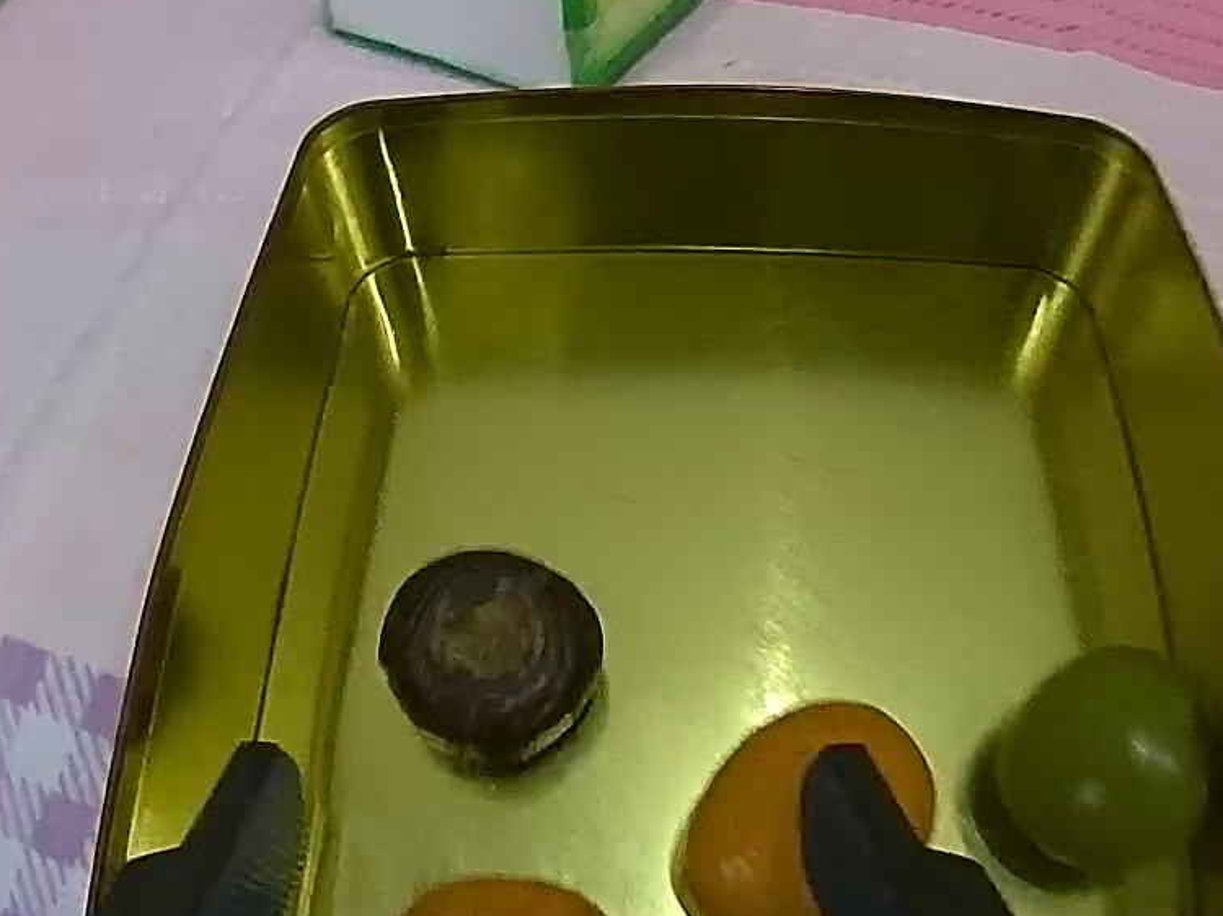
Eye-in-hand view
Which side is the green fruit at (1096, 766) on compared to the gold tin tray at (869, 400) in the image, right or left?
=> right
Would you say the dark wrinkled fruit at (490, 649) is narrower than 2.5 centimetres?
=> no
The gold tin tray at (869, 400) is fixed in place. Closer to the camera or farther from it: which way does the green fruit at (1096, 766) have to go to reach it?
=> farther
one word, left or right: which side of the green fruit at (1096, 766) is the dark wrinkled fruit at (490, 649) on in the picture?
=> left
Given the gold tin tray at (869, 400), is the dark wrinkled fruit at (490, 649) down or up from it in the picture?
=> down
